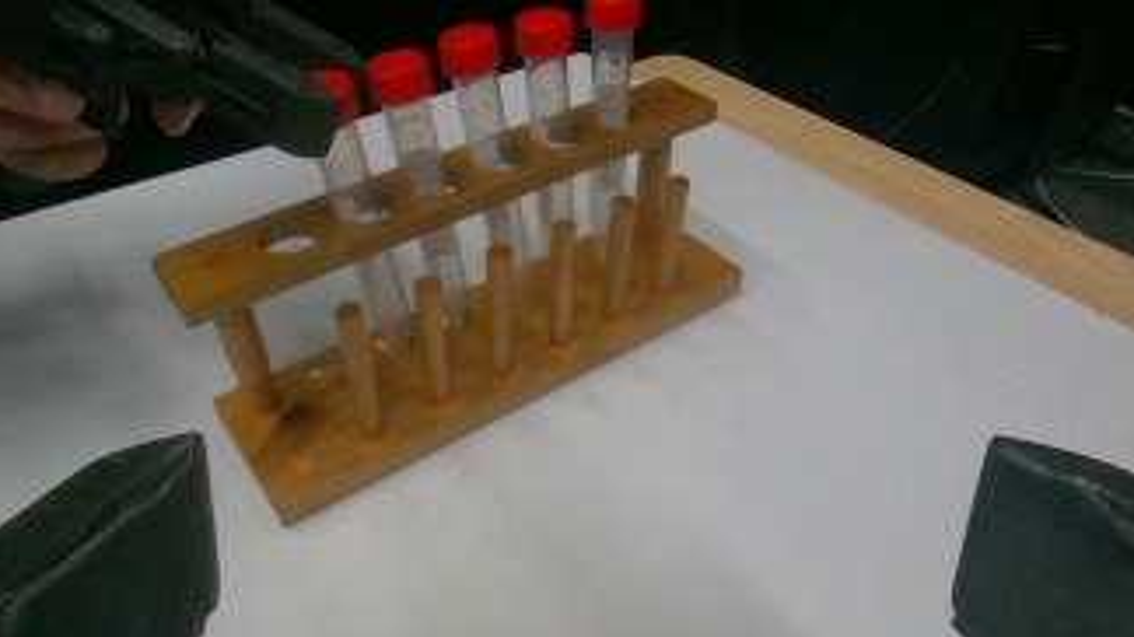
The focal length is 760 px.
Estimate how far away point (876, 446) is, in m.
0.304
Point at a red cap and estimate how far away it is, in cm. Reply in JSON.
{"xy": [551, 40], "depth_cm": 27.6}
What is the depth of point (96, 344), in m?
0.361
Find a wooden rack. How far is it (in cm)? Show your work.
Position in the image: (334, 418)
Edges: (240, 382), (684, 183)
Apparent span = √((684 - 240)² + (382 - 183)²) = 487 px
True span ≈ 19.4 cm
Distance from the camera = focal length × true span / apparent span = 760 × 19.4 / 487 = 30.3 cm
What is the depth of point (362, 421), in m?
0.289
